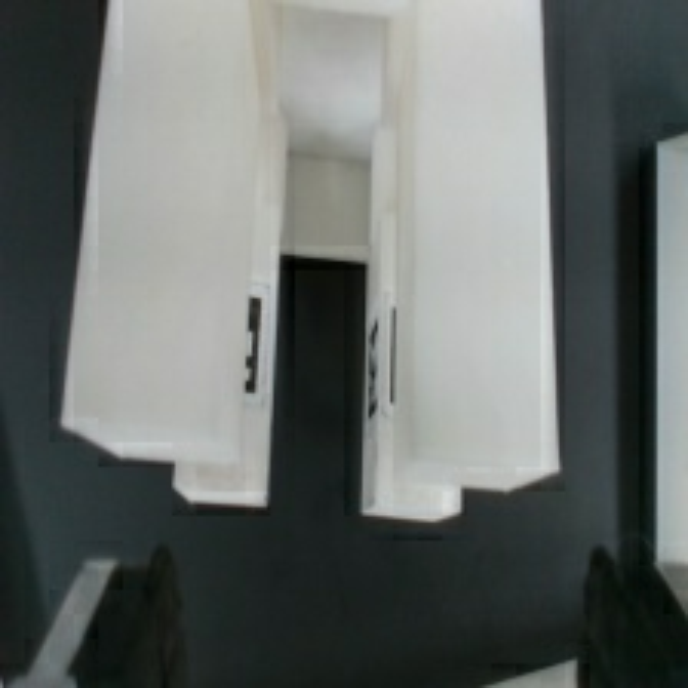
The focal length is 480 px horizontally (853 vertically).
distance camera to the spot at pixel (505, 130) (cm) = 11.3
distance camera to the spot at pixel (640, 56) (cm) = 21.6
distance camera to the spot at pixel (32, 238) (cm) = 22.2
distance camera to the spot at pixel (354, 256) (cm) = 21.6
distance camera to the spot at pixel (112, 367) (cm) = 10.3
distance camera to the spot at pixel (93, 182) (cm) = 10.6
